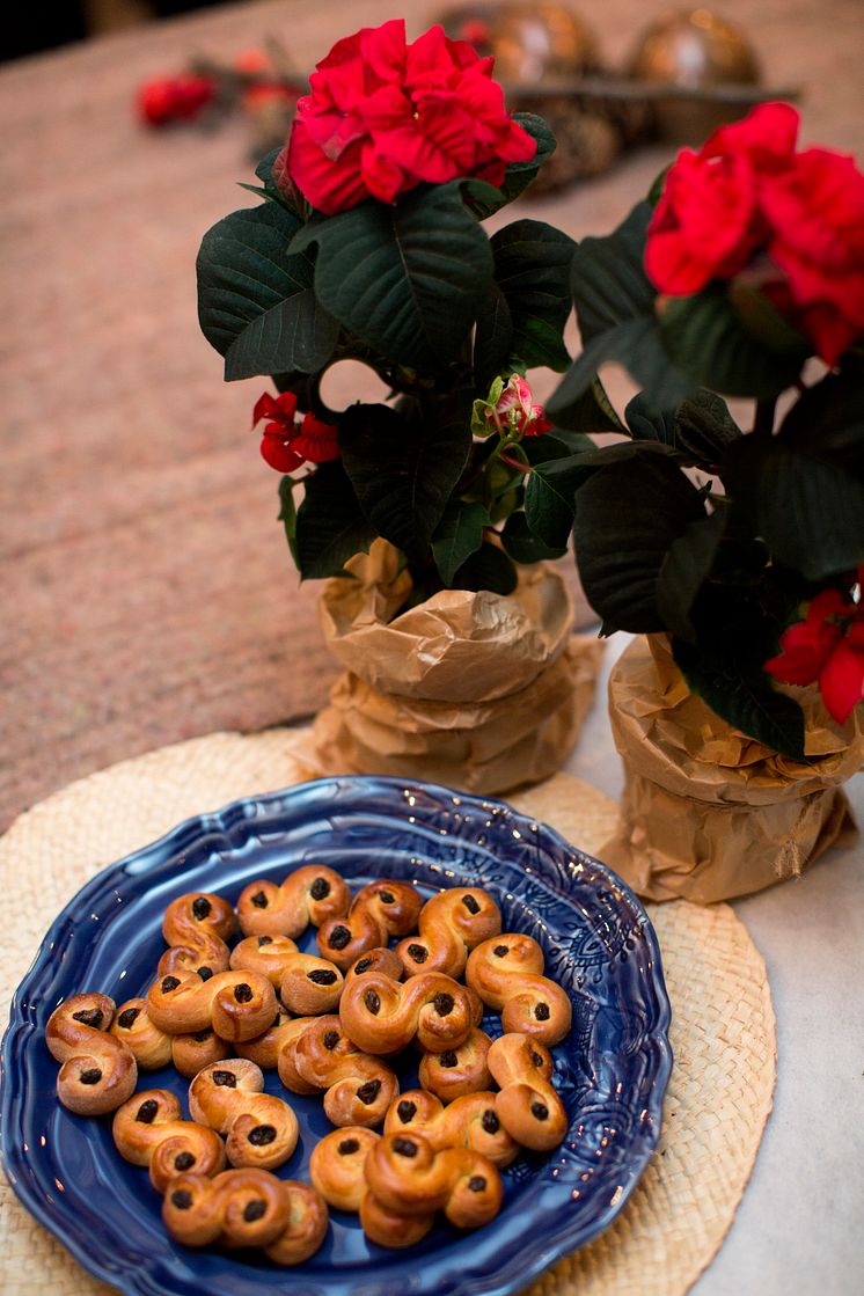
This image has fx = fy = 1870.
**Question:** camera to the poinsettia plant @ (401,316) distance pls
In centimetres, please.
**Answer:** 78.4 cm

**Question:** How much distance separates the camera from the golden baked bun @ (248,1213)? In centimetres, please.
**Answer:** 75.2 cm

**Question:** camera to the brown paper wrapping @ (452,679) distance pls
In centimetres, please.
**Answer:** 90.3 cm

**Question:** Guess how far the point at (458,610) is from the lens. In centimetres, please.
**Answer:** 88.7 cm

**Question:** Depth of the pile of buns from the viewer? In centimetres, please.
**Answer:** 81.1 cm

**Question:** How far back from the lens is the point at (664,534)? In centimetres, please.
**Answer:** 78.7 cm

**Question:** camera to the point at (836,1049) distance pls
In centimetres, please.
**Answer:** 84.9 cm

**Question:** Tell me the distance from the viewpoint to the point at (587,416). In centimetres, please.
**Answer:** 80.0 cm

